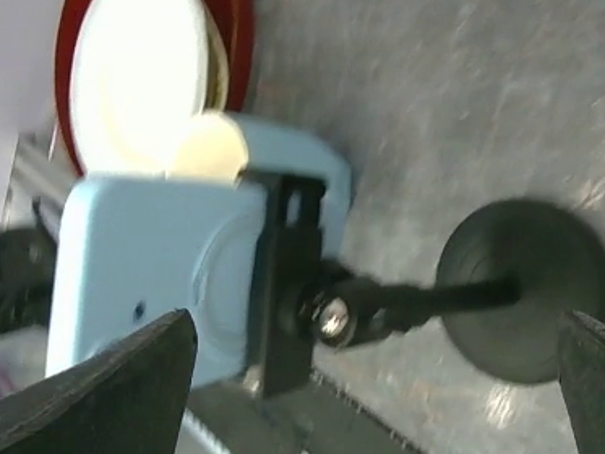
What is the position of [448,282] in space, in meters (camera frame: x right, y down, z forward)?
(0.093, 0.035, 0.394)

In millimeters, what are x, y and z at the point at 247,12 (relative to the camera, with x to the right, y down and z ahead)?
(-44, -178, 537)

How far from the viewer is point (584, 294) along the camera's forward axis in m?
0.333

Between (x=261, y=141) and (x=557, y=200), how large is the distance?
0.182 m

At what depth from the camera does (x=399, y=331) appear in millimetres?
262

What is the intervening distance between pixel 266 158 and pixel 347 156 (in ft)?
0.319

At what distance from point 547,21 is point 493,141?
7.8 cm

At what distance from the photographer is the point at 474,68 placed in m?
0.400

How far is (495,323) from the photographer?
0.368 metres

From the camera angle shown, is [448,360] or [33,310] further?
[33,310]

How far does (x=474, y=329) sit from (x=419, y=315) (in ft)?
0.406

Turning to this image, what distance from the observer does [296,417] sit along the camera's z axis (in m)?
0.502

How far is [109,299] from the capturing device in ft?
0.659

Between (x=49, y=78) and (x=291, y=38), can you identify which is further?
(x=49, y=78)

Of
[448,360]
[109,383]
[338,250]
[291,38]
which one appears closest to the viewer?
[109,383]

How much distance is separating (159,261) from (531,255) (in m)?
0.224

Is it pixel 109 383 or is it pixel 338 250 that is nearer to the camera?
pixel 109 383

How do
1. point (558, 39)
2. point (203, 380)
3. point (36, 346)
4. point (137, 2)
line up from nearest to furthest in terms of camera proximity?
point (203, 380) < point (558, 39) < point (137, 2) < point (36, 346)

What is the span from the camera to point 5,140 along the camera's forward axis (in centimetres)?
83.5

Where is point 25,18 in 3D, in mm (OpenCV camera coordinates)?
(-322, -244, 789)

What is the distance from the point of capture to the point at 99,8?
23.54 inches

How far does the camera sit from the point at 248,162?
0.380 metres

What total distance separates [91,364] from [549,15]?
34.5cm
